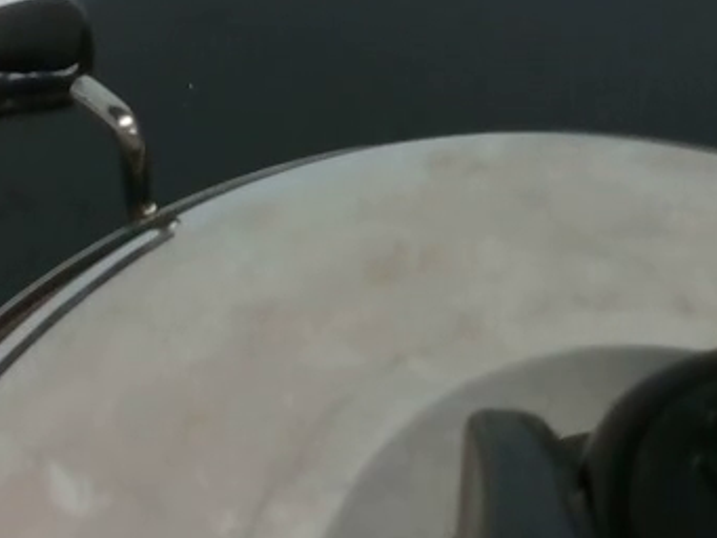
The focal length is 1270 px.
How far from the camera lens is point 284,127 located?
400 millimetres

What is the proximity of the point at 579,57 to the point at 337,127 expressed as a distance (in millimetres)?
85

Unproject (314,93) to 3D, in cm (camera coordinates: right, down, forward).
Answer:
(-1.4, -5.7, 40.9)

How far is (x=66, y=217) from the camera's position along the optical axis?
0.394 meters

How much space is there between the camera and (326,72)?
41.5 cm

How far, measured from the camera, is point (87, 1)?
436 mm

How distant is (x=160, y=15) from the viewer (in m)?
0.432

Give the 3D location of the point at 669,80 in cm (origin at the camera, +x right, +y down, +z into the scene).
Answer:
(9.9, -6.1, 41.5)

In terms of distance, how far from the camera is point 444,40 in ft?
1.394

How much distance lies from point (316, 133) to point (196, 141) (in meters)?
0.038

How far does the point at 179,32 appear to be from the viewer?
427 mm

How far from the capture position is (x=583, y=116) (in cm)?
40.5

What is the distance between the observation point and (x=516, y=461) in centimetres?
10.2

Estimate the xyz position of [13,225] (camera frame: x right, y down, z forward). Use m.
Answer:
(-0.108, -0.013, 0.392)
